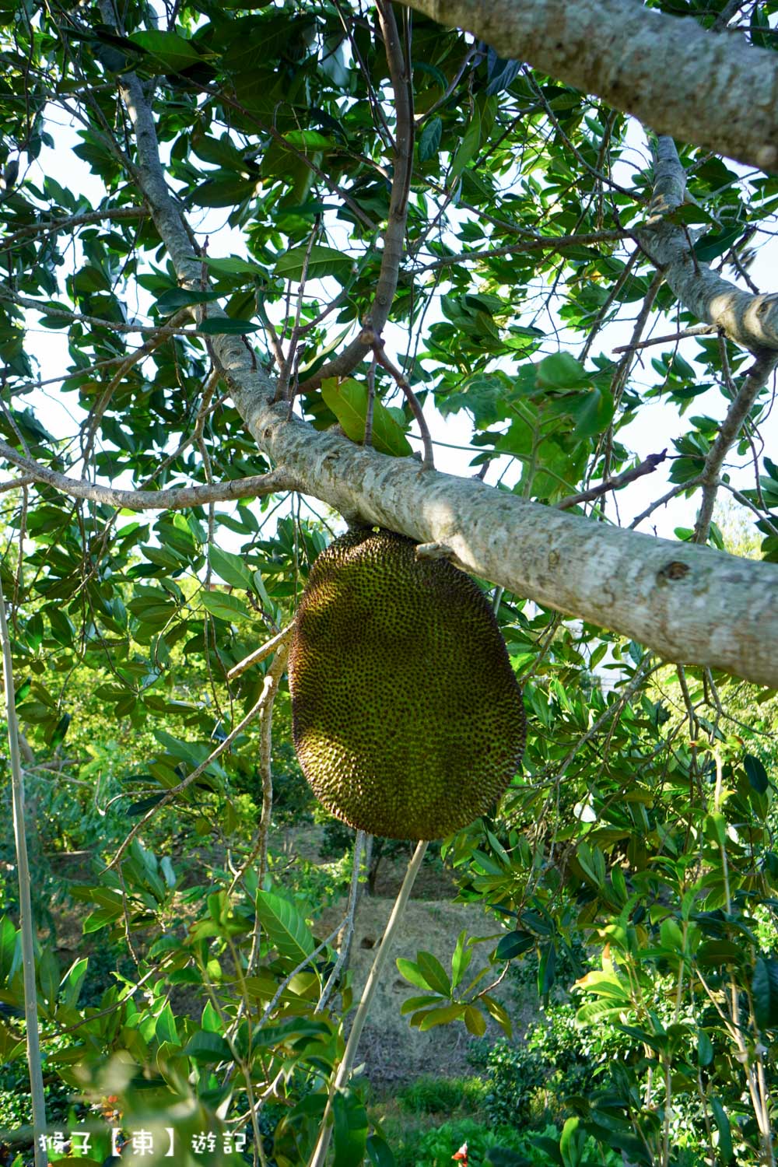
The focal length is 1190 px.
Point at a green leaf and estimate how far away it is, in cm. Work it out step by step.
Position in the image: (357, 415)
Endpoints: (324, 380), (407, 455)
Span in pixels = √((407 - 324)² + (455 - 380)²) = 112 px
Real span ≈ 14.1 cm
Depth = focal length × real span / span in pixels = 1190 × 14.1 / 112 = 149.8 cm
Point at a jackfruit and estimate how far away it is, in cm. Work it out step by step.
Position in the image: (401, 691)
Endpoints: (364, 527), (436, 838)
Span in pixels = √((436 - 364)² + (838 - 527)²) = 319 px
Real span ≈ 40.3 cm
Depth = focal length × real span / span in pixels = 1190 × 40.3 / 319 = 150.3 cm
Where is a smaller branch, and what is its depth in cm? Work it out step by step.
Position in the image: (196, 772)
Endpoints: (105, 867), (273, 685)
Span in pixels = √((273 - 105)² + (867 - 685)²) = 248 px
Real span ≈ 36.6 cm
Depth = focal length × real span / span in pixels = 1190 × 36.6 / 248 = 175.6 cm
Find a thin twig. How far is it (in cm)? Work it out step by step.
Position in the image: (406, 389)
Endpoints: (366, 322), (434, 467)
Span in pixels = √((434 - 366)² + (467 - 322)²) = 160 px
Real span ≈ 18.1 cm
Depth = focal length × real span / span in pixels = 1190 × 18.1 / 160 = 134.6 cm
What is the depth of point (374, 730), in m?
1.495
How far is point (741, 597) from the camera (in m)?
0.902
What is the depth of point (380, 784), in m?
1.491
